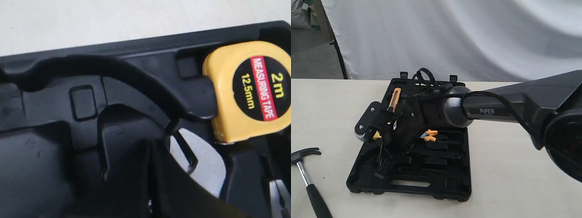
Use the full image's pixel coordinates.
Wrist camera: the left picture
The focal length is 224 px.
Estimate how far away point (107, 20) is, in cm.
14.8
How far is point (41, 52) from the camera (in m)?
0.112
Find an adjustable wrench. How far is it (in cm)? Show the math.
Position in the image: (204, 165)
Opposite edges: (173, 136), (224, 182)
Size in the image = sqrt((224 - 173)^2 + (182 - 136)^2) = 69 px
Physical size: about 3.5 cm
Depth = focal length * physical size / size in the image = 224 * 3.5 / 69 = 11.4 cm
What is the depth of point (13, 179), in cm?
10.1
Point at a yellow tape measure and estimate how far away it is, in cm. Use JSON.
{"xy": [250, 91], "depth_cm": 12.5}
